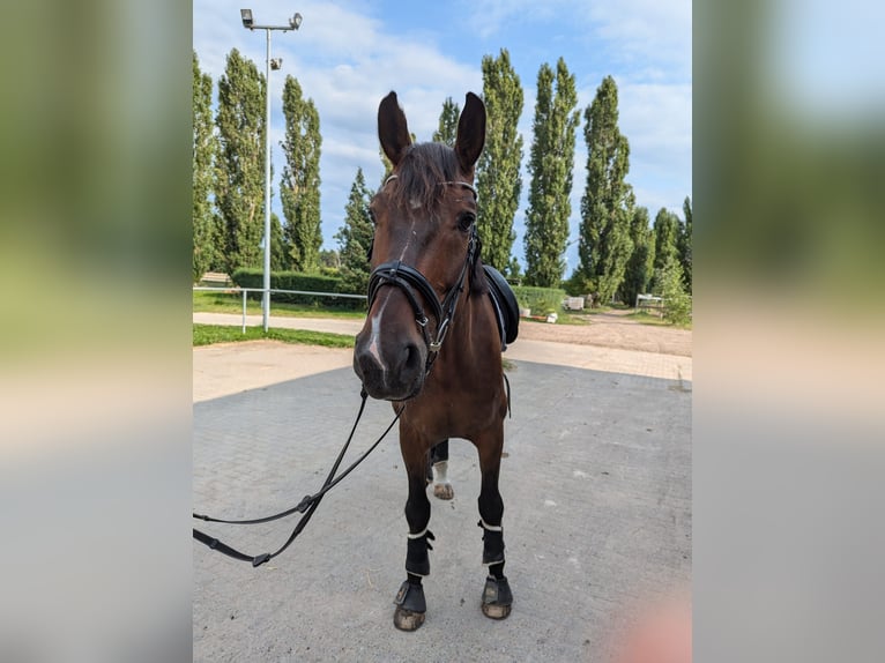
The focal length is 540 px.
the bay horse at (437, 337) span across = 0.50m
